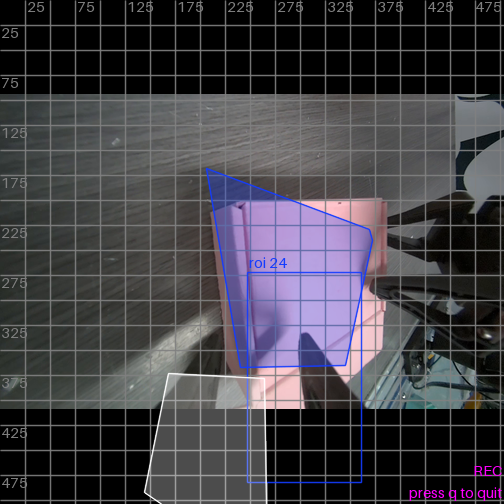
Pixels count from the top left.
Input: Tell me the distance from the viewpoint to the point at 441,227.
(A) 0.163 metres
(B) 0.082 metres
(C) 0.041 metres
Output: A
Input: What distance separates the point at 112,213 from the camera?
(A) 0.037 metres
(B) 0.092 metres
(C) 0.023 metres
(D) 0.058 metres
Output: B
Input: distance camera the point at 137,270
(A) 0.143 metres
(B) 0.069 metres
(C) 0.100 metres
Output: C
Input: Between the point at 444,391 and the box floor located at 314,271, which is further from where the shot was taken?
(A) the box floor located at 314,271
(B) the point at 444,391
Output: B
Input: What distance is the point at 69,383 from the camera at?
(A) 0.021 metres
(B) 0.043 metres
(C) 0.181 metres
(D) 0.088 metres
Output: D
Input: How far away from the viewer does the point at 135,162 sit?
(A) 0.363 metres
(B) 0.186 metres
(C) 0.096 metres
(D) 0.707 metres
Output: C
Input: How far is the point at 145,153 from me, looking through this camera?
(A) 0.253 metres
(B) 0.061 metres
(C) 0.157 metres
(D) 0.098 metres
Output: D
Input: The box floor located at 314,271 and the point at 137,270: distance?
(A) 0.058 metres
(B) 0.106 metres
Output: B
